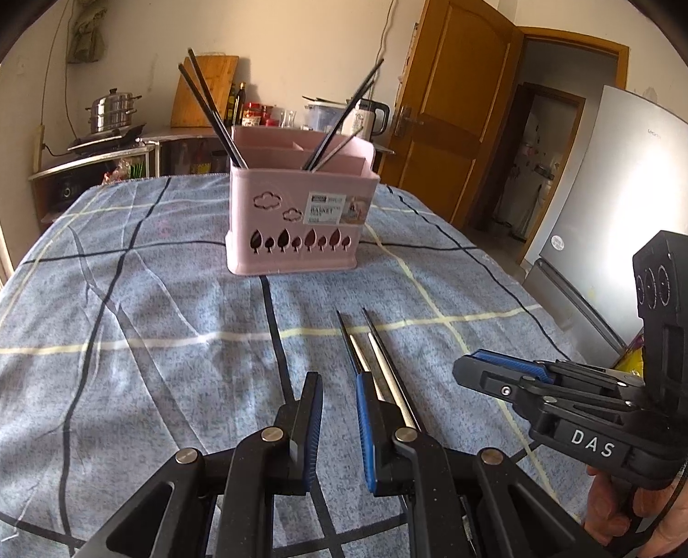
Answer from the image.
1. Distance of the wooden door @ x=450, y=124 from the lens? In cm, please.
140.5 cm
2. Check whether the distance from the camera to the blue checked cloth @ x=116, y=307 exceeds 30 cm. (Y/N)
N
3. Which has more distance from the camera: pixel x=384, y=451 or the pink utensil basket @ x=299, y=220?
the pink utensil basket @ x=299, y=220
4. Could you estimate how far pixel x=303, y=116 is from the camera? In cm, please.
145.9 cm
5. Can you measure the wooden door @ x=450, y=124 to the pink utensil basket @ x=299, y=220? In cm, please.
158.2 cm
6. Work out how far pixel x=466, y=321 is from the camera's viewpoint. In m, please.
0.286 m
